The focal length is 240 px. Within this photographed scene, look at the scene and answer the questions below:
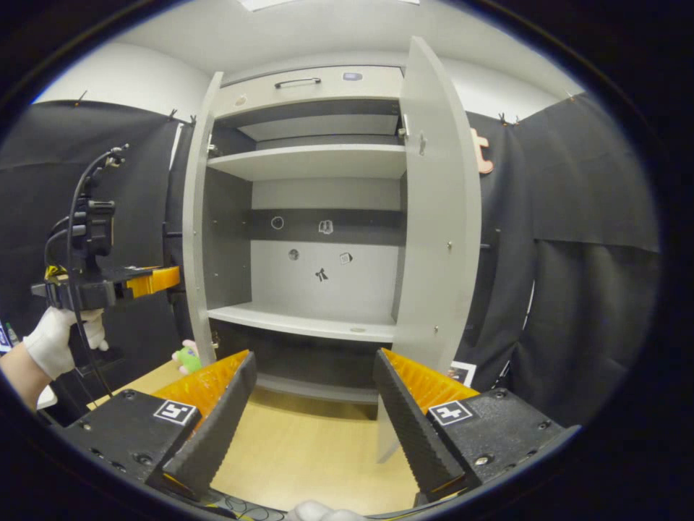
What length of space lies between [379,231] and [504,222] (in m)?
0.199

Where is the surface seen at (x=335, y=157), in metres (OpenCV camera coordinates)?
(-0.006, -0.079, 0.143)

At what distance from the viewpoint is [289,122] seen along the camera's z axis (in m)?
0.161

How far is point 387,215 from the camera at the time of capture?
225 mm

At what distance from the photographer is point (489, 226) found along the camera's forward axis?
0.906 ft

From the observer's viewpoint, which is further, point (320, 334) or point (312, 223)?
point (312, 223)

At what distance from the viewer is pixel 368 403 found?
16.3cm

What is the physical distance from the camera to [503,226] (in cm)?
27.2

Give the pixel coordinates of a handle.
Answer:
(299, 82)

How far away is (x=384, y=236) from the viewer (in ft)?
0.754

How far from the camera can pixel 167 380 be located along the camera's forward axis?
16.7 centimetres

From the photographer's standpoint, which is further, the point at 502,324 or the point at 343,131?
the point at 502,324

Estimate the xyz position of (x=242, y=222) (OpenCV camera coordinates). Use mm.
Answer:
(-103, -44, 212)

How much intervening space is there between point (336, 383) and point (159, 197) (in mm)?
389

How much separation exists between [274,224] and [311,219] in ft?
0.132

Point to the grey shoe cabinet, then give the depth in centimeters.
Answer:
(311, 163), 15.7 centimeters

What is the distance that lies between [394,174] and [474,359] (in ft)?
1.094

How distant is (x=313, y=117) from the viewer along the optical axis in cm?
15.2

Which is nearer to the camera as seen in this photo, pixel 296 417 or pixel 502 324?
pixel 296 417
